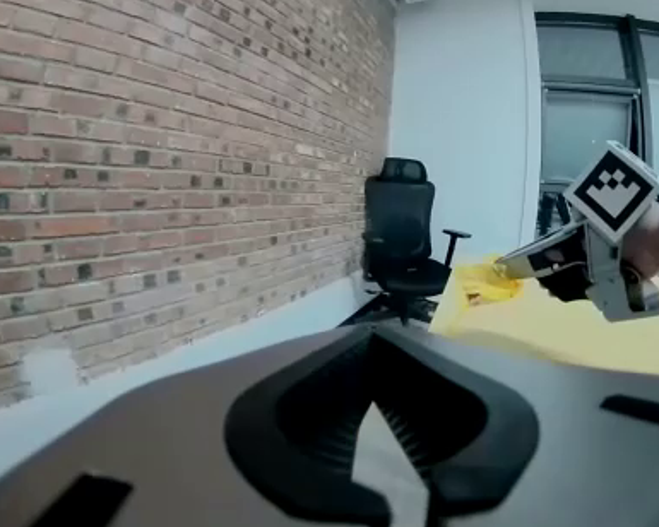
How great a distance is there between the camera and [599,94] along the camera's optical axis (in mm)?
1082

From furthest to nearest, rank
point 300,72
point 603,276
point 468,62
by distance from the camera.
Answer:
point 468,62, point 300,72, point 603,276

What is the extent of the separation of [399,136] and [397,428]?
2076 mm

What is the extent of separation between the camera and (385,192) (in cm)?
168.1

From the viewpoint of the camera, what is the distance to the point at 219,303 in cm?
96.8

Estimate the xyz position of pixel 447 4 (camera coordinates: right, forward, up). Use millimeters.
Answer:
(900, 1275, 2053)

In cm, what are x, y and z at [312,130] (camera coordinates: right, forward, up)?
(-9.7, 113.9, 63.0)

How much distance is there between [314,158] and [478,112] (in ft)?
4.210

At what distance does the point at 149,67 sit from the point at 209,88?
206 millimetres

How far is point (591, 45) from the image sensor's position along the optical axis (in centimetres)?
97.7

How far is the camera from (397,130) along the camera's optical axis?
70.93 inches

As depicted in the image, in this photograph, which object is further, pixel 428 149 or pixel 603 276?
pixel 428 149

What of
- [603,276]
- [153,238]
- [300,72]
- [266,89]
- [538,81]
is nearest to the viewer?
[603,276]

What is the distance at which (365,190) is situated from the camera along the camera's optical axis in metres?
1.692

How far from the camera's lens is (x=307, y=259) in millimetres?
1341

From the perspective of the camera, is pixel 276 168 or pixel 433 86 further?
pixel 433 86

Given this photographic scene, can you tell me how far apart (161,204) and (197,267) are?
24.4 cm

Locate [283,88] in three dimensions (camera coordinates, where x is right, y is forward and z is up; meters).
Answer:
(-0.217, 0.925, 0.718)

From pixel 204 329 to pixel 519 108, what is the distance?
2196 mm

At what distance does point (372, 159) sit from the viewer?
5.548 ft

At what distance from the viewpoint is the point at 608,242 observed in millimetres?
143

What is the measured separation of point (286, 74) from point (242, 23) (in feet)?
0.935

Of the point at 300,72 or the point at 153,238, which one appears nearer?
the point at 153,238
